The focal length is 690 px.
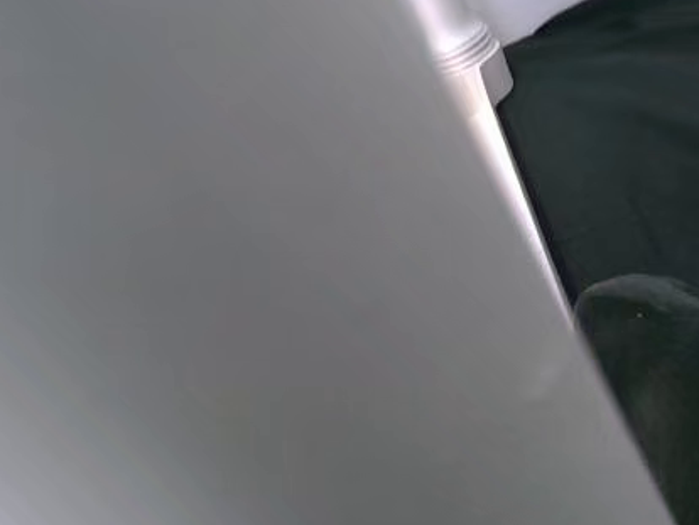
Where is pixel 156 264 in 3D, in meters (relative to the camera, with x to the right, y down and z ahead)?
(-0.023, 0.000, 0.080)

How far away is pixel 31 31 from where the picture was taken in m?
0.089

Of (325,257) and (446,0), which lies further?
(446,0)

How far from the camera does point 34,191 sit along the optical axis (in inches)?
3.19

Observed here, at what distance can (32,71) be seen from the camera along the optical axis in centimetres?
8.7

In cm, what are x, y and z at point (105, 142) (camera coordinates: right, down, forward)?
(-3.2, -1.6, 8.8)

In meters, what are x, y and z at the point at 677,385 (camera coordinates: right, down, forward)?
(0.036, 0.013, 0.075)

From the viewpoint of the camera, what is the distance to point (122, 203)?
0.083 meters

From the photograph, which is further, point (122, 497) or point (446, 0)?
point (446, 0)

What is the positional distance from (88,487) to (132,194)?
3.5 centimetres

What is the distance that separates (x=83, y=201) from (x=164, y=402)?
0.027 meters

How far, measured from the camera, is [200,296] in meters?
0.079

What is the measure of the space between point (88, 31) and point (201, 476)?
0.064m

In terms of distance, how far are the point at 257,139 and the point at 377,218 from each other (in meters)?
0.020

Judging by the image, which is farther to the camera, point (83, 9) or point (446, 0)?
point (446, 0)

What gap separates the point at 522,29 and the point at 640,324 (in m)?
0.501

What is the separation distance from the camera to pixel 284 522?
0.075 meters

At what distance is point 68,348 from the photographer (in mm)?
75

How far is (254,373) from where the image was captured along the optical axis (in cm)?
7.6

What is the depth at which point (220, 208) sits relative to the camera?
0.280 feet
